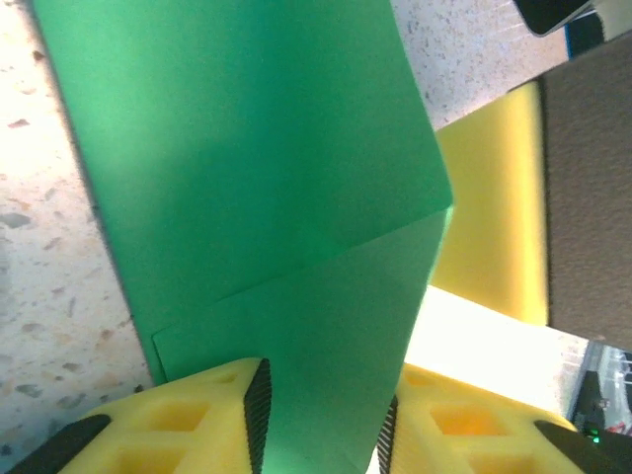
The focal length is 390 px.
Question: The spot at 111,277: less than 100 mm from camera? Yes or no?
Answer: Yes

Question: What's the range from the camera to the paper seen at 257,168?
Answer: From the viewpoint of this photo, the paper seen at 257,168 is 82 mm away.

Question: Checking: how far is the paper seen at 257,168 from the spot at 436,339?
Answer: The segment joining the paper seen at 257,168 and the spot at 436,339 has a length of 133 mm.

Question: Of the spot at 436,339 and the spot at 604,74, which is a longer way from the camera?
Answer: Between the spot at 604,74 and the spot at 436,339, the one that lies farther from the camera is the spot at 436,339.

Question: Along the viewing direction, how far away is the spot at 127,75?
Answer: The distance between the lens and the spot at 127,75 is 80 mm.

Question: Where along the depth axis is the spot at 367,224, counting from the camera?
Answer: The spot at 367,224 appears at a camera distance of 73 mm.

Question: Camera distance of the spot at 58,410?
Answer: The spot at 58,410 sits 71 mm from the camera.

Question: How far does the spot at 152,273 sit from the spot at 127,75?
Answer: Measured in 3D, the distance from the spot at 127,75 to the spot at 152,273 is 42 mm.

